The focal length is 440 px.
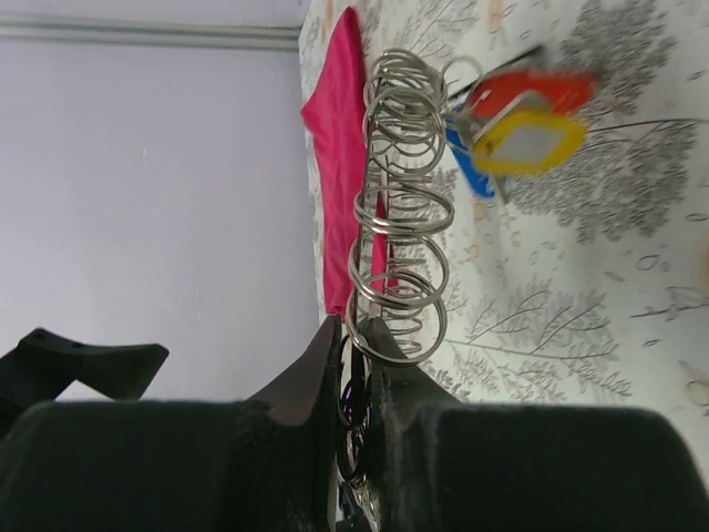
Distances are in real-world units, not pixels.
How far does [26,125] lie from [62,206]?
0.137 m

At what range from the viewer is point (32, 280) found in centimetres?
71.9

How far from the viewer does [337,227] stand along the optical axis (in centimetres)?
48.1

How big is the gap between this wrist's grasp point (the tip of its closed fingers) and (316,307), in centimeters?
71.3

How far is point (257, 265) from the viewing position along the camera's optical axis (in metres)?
0.818

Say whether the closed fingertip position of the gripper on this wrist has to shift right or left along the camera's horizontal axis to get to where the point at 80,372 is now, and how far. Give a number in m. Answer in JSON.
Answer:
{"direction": "left", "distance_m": 0.218}

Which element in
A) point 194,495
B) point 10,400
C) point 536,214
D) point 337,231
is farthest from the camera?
point 337,231

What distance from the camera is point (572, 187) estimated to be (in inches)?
6.99

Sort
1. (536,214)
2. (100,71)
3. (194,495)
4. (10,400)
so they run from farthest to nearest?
(100,71) → (10,400) → (536,214) → (194,495)

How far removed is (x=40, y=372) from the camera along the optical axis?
331 mm

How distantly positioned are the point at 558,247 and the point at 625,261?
0.112 ft

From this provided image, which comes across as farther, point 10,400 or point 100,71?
point 100,71

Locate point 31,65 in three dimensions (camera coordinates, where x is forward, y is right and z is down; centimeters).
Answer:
(69.2, -52.7, -33.1)

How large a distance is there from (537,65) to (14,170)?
820 millimetres

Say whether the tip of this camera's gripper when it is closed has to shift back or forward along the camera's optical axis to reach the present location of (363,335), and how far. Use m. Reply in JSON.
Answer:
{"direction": "back", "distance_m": 0.027}

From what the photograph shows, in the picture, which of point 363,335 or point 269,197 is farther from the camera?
point 269,197

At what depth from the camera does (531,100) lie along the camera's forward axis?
14.7cm

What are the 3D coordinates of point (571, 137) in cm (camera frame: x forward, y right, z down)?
(15.8, 7.8, -4.9)

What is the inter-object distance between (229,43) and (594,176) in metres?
0.766

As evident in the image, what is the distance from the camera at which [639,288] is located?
0.497 feet

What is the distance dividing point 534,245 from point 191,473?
0.199 metres

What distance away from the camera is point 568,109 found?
0.161 metres

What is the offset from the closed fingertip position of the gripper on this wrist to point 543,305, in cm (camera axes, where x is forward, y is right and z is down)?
(5.2, 8.7, -0.3)

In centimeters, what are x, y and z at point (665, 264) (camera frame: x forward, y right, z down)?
(14.2, 10.1, -0.2)

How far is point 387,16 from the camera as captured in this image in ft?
1.153

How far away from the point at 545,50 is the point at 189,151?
707 mm

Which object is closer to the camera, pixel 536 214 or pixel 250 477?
pixel 250 477
